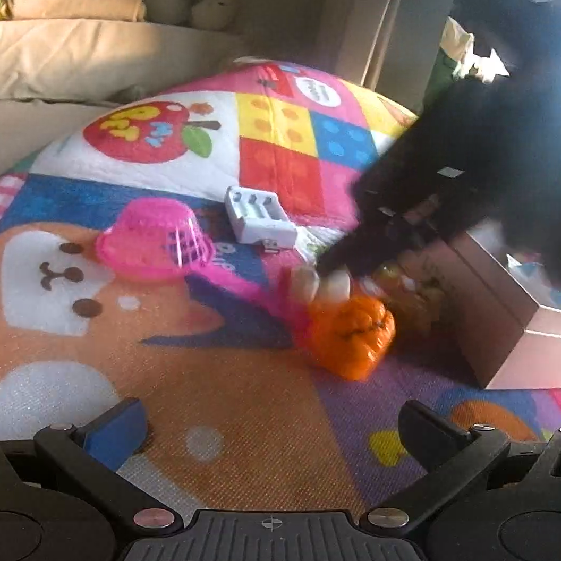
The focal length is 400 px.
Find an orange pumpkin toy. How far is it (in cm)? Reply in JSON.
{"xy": [347, 338], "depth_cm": 20.2}
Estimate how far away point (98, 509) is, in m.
0.066
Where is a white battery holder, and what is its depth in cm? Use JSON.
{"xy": [260, 215], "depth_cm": 33.1}
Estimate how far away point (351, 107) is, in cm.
53.1
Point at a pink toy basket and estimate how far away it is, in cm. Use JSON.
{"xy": [155, 239], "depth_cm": 23.6}
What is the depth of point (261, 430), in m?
0.168
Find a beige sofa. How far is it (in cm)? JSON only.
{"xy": [3, 78], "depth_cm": 85.6}
